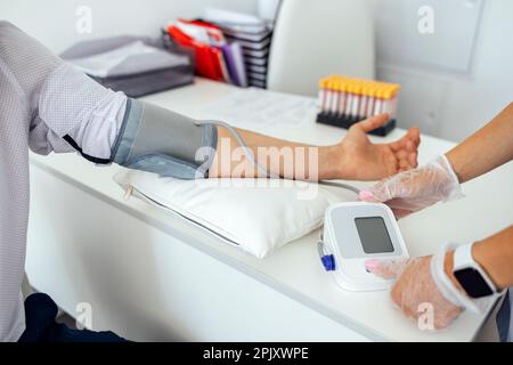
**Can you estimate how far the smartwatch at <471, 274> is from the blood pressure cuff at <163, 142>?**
0.477 m

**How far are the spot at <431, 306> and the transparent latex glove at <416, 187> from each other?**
0.226 m

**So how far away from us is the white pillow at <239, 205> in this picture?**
0.980 m

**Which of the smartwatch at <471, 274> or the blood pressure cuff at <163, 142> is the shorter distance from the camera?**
the smartwatch

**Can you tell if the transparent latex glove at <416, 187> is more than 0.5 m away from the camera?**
yep

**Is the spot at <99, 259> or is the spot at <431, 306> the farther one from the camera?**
the spot at <99, 259>

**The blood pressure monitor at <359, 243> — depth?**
0.929 m

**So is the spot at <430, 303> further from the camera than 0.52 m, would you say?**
yep

